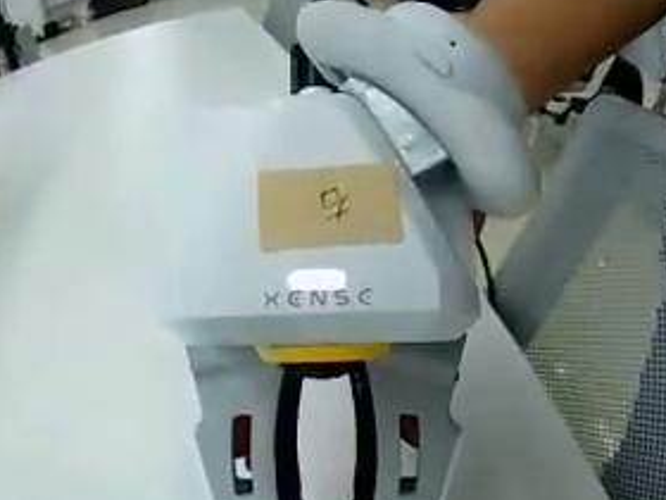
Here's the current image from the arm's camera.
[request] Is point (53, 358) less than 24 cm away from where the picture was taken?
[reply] Nope.
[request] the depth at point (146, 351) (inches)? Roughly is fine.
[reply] It's roughly 12 in from the lens.
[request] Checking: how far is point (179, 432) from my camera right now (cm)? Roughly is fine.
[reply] It's 26 cm away.
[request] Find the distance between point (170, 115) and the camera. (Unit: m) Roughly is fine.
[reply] The camera is 0.66 m from point (170, 115).
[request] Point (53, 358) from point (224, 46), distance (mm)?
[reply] My estimate is 818 mm.
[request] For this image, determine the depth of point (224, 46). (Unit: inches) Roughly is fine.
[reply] Somewhere near 38 in.
